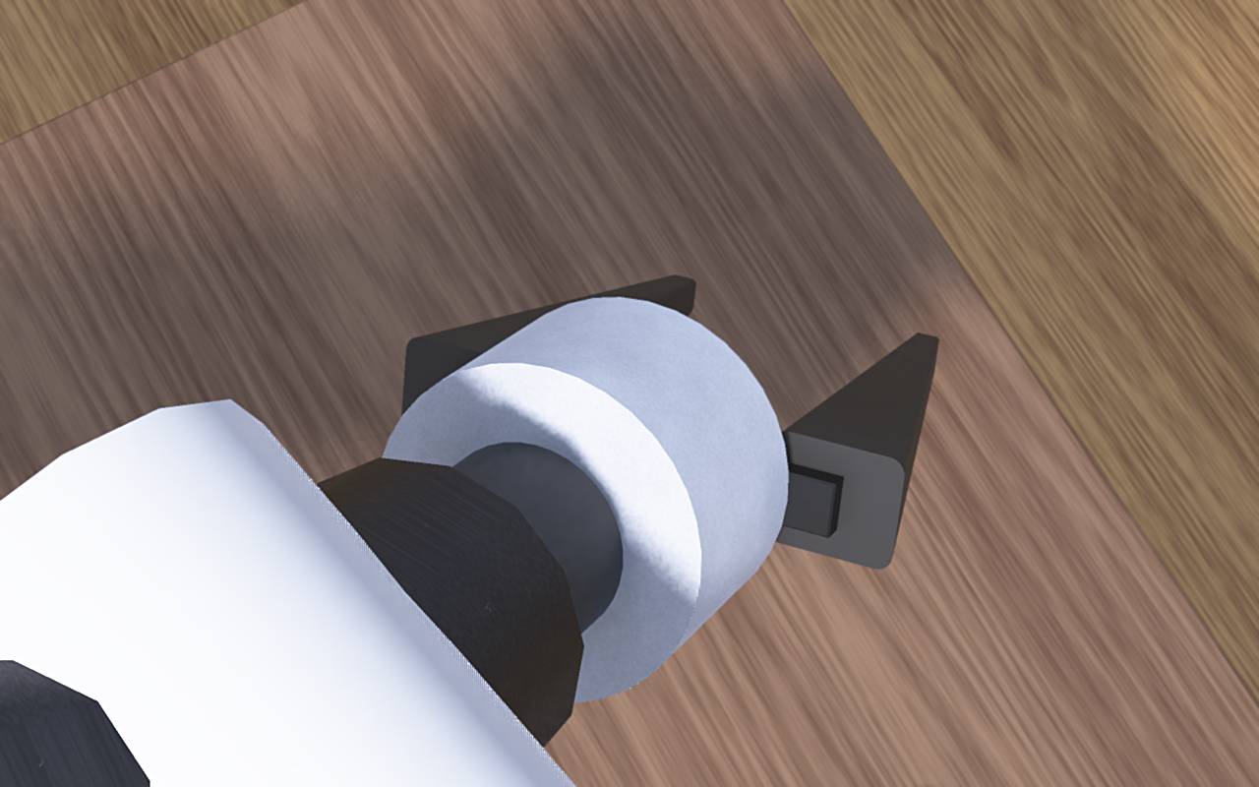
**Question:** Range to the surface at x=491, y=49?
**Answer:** Around 37.5 inches

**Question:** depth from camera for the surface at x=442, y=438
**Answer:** Around 21.8 inches

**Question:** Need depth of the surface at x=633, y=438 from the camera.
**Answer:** Around 21.1 inches

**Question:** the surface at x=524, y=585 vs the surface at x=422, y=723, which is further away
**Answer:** The surface at x=524, y=585

